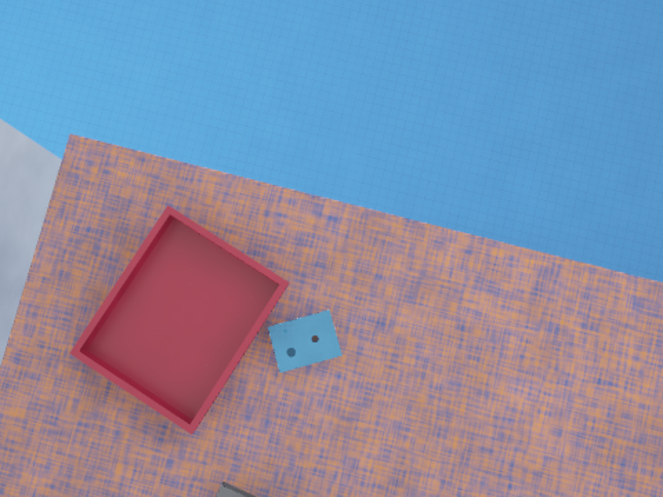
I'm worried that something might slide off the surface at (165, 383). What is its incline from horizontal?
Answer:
0°
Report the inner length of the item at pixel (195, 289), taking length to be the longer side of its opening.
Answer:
203 mm
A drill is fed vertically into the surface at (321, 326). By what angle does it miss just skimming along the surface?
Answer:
90°
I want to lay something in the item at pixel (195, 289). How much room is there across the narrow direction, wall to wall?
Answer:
165 mm
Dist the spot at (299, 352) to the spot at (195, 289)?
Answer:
156 mm
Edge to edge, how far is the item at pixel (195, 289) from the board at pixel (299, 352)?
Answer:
6 mm
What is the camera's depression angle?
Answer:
83°
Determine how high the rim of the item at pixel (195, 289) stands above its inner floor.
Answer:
29 mm
